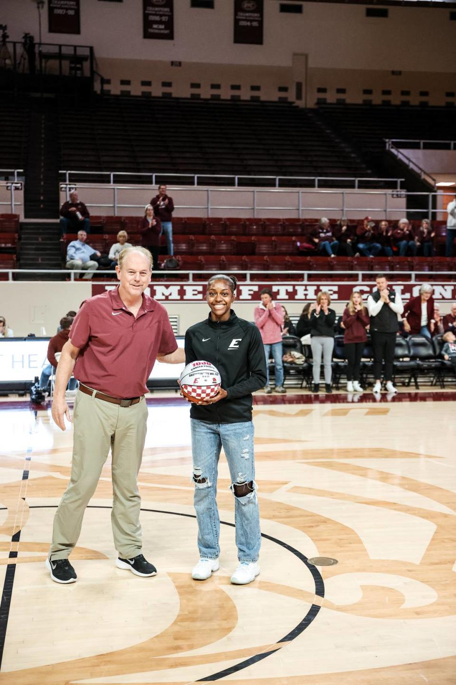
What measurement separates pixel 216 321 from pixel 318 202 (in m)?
16.9

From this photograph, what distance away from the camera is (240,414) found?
4.09 metres

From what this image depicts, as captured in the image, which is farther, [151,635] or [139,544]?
[139,544]

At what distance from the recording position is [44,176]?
67.3 ft

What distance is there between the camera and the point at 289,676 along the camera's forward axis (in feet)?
10.0

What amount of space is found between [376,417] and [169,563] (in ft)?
19.8

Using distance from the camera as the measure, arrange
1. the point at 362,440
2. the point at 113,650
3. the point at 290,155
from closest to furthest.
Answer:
the point at 113,650, the point at 362,440, the point at 290,155

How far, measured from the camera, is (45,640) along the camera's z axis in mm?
3400

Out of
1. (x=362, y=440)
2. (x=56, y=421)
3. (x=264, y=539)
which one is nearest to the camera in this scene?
(x=56, y=421)

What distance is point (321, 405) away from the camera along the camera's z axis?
1121cm

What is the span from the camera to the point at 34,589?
405 centimetres

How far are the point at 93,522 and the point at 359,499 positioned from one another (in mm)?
2112

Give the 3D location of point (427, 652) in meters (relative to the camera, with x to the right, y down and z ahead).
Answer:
(0.89, 1.38, 3.26)

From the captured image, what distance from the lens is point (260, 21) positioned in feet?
88.0

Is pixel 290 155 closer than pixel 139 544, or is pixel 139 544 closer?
pixel 139 544

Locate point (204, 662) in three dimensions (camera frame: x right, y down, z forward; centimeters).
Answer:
(-10, 139, 318)

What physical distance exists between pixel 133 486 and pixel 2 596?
0.91 meters

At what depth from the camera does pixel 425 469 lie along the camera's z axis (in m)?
6.92

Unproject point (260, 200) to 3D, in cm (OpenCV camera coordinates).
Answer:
(88, -391, 2022)

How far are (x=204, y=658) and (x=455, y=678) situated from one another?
3.47ft

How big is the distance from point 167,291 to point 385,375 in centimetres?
490

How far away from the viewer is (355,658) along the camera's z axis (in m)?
3.22

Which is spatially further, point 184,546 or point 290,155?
point 290,155
